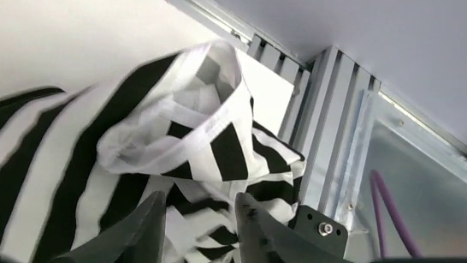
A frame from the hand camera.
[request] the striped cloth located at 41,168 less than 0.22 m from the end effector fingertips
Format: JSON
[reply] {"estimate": true}
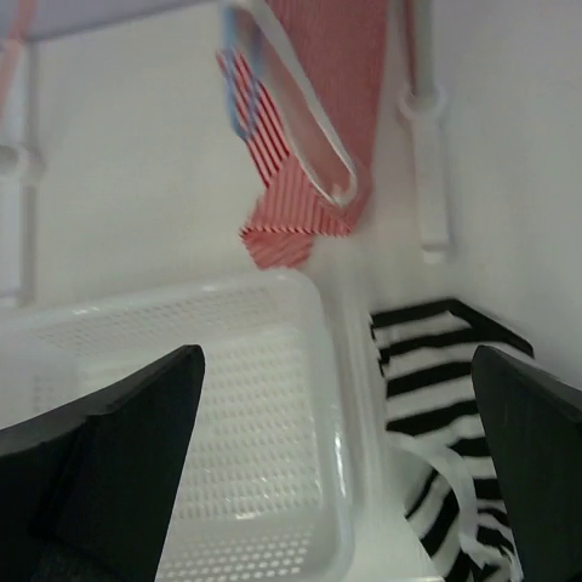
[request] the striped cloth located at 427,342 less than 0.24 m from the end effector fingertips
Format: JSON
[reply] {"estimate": false}
